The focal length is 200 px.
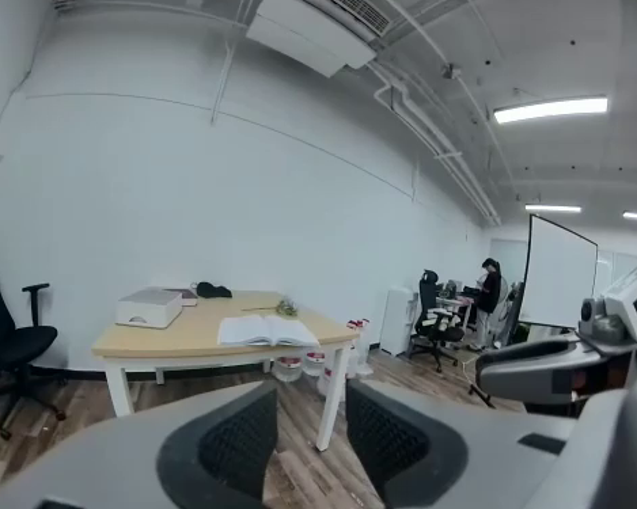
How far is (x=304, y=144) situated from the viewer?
184.6cm

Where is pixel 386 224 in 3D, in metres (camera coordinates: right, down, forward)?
(0.855, -0.387, 2.547)

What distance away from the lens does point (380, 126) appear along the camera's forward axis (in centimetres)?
247.0

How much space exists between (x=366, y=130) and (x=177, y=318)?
264.3 centimetres

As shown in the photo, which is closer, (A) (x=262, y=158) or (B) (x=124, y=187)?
(B) (x=124, y=187)

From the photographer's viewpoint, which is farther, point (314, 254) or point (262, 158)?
point (314, 254)

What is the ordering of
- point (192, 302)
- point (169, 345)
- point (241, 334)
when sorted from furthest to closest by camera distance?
point (192, 302)
point (241, 334)
point (169, 345)

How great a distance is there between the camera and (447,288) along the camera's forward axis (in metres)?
3.032

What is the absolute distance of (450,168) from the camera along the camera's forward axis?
2884 mm

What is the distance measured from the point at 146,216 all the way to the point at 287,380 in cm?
168.4

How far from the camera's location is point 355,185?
7.271ft

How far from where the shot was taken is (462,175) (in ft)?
9.809

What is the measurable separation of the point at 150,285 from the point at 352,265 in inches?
74.03

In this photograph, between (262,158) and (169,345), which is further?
(262,158)

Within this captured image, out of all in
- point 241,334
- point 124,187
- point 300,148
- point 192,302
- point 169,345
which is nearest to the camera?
point 169,345

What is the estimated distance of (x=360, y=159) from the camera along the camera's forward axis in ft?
7.430

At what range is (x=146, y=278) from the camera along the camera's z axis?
3.748 ft

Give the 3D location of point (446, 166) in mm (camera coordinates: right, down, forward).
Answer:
(1964, -1404, 2846)

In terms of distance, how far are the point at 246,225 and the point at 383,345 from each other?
7.444 feet

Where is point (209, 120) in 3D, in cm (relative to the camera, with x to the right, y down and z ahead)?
(-81.9, -107.4, 135.7)

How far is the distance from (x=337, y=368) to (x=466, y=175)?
3.692m

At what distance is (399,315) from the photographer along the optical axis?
2.480 m

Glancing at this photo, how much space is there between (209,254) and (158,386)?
1.083 m
